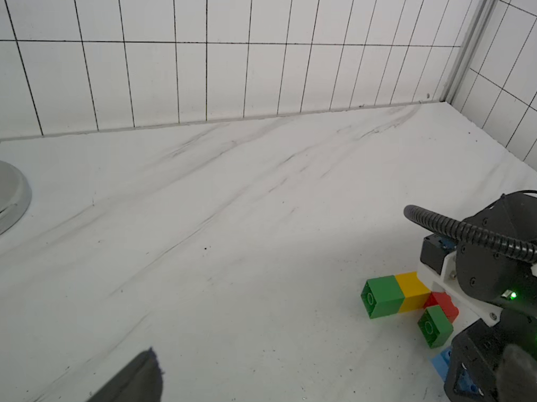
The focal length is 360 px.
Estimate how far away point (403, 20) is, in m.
0.759
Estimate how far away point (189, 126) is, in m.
0.634
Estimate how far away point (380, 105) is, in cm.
86.5
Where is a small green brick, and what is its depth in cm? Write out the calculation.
Location: (380, 295)
Opposite edges: (362, 300), (402, 291)
Size in the image = √((402 - 362)² + (300 - 291)²) = 41 px
Real size ≈ 4.8 cm
Distance from the camera = focal length × real size / size in the image = 360 × 4.8 / 41 = 42.1 cm
